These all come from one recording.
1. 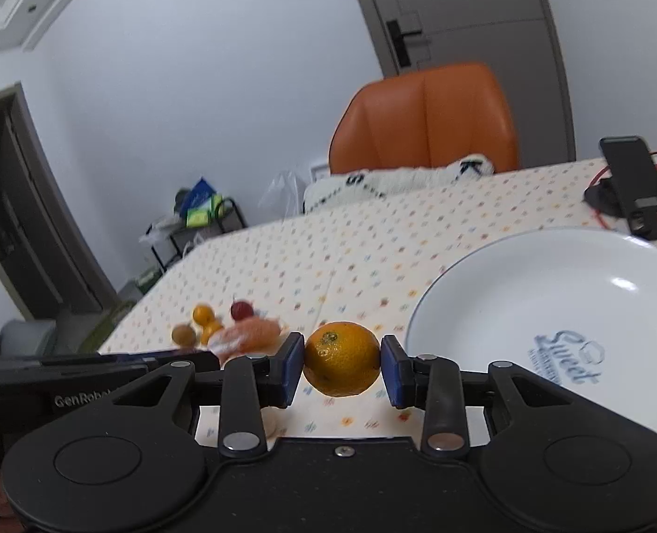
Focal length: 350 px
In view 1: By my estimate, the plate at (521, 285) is twenty-three centimetres from the camera.
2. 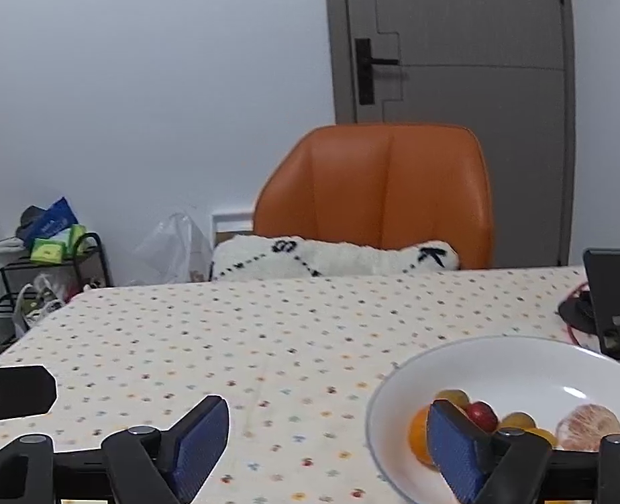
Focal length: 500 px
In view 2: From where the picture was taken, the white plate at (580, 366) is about thirty-three centimetres away.
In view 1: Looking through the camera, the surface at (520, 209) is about thirty-four centimetres away.
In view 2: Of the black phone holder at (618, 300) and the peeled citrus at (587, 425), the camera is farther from the black phone holder.
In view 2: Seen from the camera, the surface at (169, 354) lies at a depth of forty-eight centimetres.
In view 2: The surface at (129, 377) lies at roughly forty-four centimetres from the camera.
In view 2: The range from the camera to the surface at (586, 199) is one hundred fifty-nine centimetres.
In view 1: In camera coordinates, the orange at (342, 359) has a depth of thirteen centimetres.
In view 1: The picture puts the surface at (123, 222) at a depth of two hundred thirty-two centimetres.
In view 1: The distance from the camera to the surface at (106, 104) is one hundred eighty-one centimetres.
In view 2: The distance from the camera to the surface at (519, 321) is forty-eight centimetres.
